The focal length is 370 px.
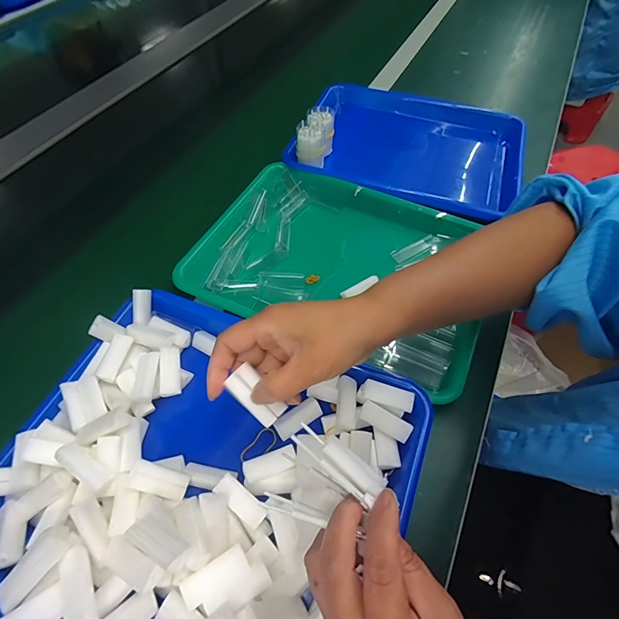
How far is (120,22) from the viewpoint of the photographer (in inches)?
55.28

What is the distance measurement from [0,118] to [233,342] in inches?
77.63

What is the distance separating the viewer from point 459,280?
0.902 ft

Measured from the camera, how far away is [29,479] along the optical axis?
0.294 m

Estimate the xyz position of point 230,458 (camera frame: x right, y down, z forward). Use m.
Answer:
(-0.071, 0.134, 0.331)

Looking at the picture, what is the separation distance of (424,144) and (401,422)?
485 mm

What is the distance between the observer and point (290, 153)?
0.526 meters

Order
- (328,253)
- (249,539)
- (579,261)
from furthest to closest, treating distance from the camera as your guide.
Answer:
(328,253)
(249,539)
(579,261)

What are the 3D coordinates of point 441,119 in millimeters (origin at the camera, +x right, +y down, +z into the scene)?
(221, -319, 616)

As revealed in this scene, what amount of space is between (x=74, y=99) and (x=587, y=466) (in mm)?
2077

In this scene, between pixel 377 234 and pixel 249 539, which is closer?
pixel 249 539

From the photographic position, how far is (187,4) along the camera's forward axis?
1.571m

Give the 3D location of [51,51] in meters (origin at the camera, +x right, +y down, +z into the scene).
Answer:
(-0.978, -0.976, 1.386)

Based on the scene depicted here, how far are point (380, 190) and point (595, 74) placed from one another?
172.9 cm

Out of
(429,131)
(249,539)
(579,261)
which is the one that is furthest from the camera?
(429,131)

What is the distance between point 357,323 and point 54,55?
1817mm

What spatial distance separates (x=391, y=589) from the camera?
6.80 inches

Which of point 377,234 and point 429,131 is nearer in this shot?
point 377,234

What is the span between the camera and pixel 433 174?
0.581 metres

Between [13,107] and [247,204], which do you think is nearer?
[247,204]

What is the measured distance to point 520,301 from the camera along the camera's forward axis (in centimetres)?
30.0

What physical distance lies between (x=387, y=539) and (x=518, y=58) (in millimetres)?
923

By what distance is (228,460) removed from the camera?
33.0 cm
